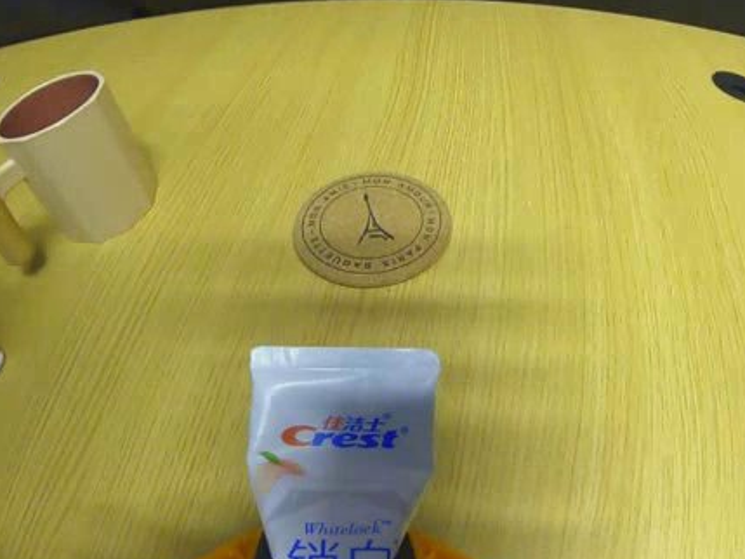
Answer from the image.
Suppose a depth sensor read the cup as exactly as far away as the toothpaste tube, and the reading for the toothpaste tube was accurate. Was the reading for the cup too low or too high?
Too low
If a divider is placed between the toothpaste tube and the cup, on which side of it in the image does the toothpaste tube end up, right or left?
Right
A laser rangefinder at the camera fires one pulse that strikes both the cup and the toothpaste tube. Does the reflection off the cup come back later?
Yes
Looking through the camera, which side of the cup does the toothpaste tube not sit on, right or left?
Left
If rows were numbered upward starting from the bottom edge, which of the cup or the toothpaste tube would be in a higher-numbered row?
The cup
